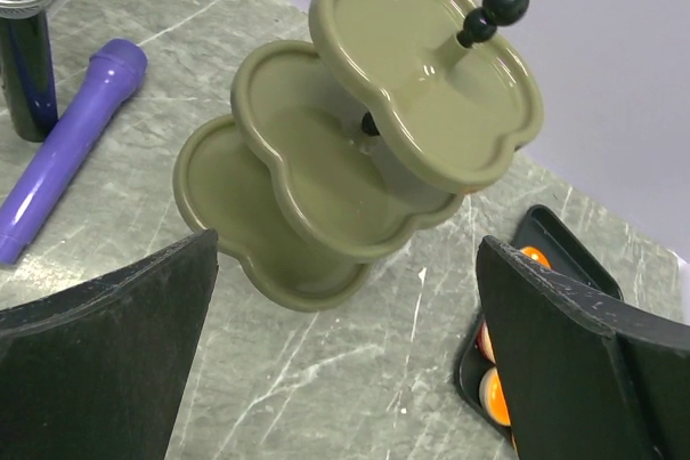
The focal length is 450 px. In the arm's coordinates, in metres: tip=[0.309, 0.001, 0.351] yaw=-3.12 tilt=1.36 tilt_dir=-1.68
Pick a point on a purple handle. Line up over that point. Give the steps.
Purple handle: pixel (118, 66)
Going straight down, the gripper lands at: (174, 339)
Error right in the picture ≈ -0.104 m
Error up in the picture ≈ 0.239 m
Picture right, in the arm's axes = (cos(yaw), sin(yaw)) = (cos(-3.12), sin(-3.12)) = (-1.000, -0.022)
Picture up, in the arm's axes = (-sin(yaw), cos(yaw)) = (0.022, -1.000)
Move = error right * picture right + error up * picture up = -0.104 * (-1.000, -0.022) + 0.239 * (0.022, -1.000) = (0.109, -0.237) m
Goal = tip + move = (0.309, 0.001) + (0.109, -0.237) = (0.418, -0.236) m
Distance to move = sqrt(0.109^2 + (-0.237)^2) = 0.261 m
Lined up before moving (within 0.02 m)? 0.261 >= 0.02, so no
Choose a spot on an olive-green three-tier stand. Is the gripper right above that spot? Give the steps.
Olive-green three-tier stand: pixel (358, 135)
Going straight down, the gripper lands at: (174, 339)
Error right in the picture ≈ 0.106 m
Error up in the picture ≈ 0.174 m
Picture right, in the arm's axes = (cos(yaw), sin(yaw)) = (cos(-3.12), sin(-3.12)) = (-1.000, -0.022)
Picture up, in the arm's axes = (-sin(yaw), cos(yaw)) = (0.022, -1.000)
Move = error right * picture right + error up * picture up = 0.106 * (-1.000, -0.022) + 0.174 * (0.022, -1.000) = (-0.102, -0.176) m
Goal = tip + move = (0.309, 0.001) + (-0.102, -0.176) = (0.207, -0.175) m
Distance to move = sqrt((-0.102)^2 + (-0.176)^2) = 0.203 m
Lined up (within 0.02 m)? 0.203 >= 0.02, so no
